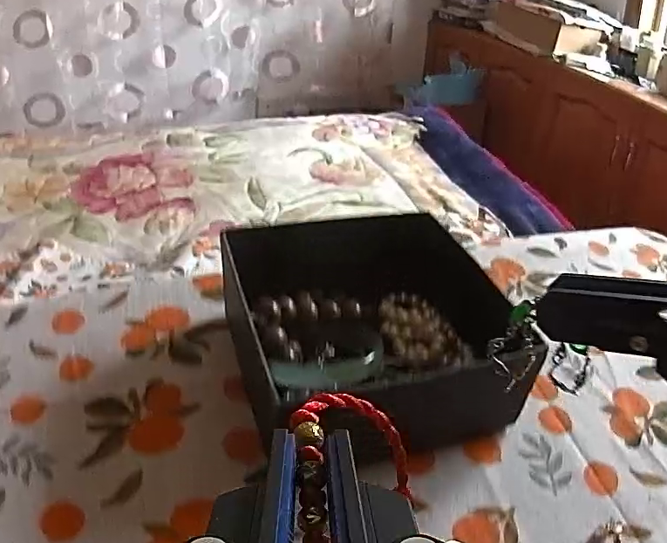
sensor-to-orange-print sheet near (34, 462) distance - 0.214 m
point (61, 146) rearward offset from point (540, 517) - 0.985 m
depth reading for point (3, 507) - 0.191 m
camera depth of point (646, 501) - 0.222 m
point (21, 147) camera distance - 1.155 m
